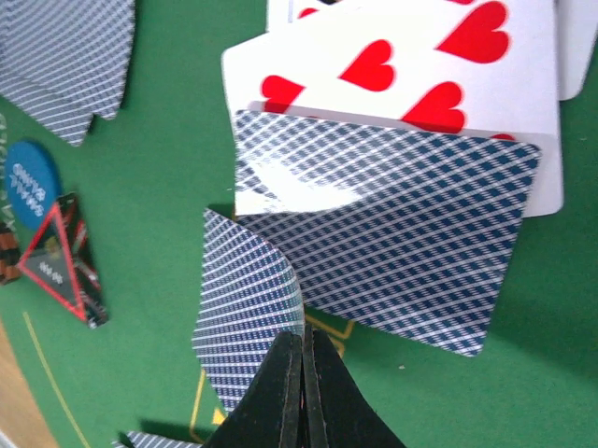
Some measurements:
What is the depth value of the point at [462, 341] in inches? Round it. 4 inches
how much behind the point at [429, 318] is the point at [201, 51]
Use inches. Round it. 1 inch
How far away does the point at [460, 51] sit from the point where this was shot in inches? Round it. 3 inches
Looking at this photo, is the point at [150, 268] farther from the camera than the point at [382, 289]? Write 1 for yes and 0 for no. 1
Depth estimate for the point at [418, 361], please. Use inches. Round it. 4 inches
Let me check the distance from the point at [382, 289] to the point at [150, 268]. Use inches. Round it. 4 inches
